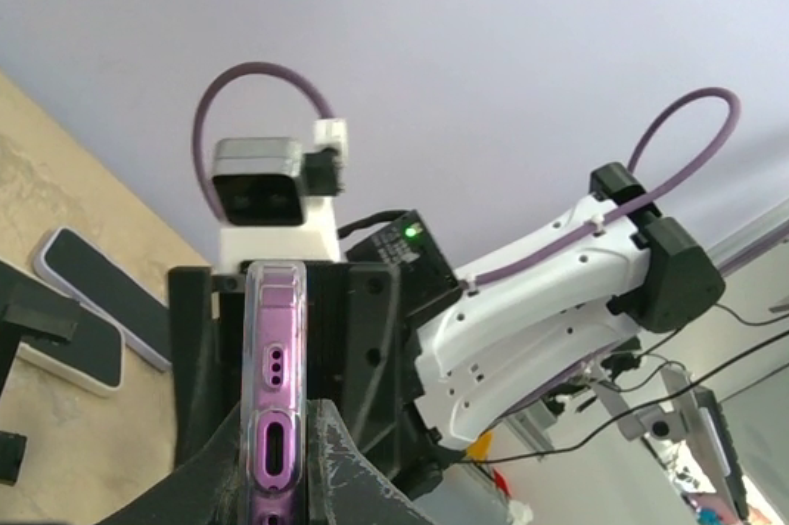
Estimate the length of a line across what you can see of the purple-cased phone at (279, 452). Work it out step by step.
True size ~ 1.0 cm
Edges: (241, 452), (303, 452)
Size in pixels = 303 - 241 = 62 px
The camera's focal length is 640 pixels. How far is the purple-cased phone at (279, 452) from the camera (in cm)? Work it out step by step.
Distance = focal length * true size / size in pixels = 640 * 1.0 / 62 = 10.3 cm
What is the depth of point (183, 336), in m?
0.298
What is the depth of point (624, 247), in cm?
43.1
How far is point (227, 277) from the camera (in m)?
0.306
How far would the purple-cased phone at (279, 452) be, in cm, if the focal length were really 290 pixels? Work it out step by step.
Distance = focal length * true size / size in pixels = 290 * 1.0 / 62 = 4.7 cm
